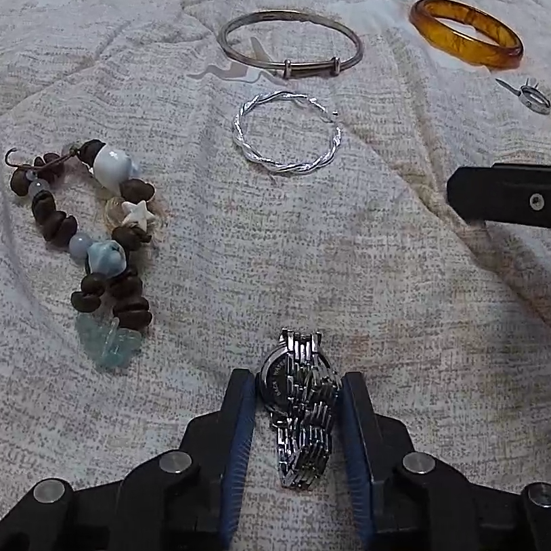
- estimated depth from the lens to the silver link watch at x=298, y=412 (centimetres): 10
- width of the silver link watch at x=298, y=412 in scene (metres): 0.02
